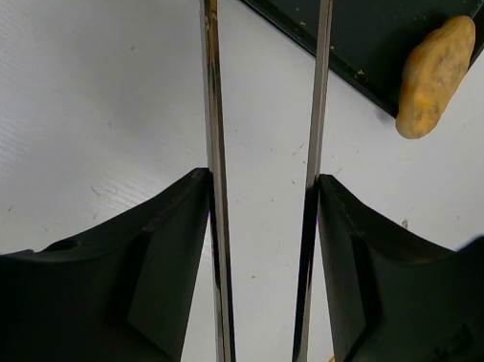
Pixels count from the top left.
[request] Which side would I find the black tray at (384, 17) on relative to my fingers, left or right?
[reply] Right
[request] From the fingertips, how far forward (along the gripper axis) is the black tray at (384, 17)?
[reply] 0.218 metres
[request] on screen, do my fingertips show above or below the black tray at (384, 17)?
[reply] Below
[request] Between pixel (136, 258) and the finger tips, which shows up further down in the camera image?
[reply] Pixel (136, 258)
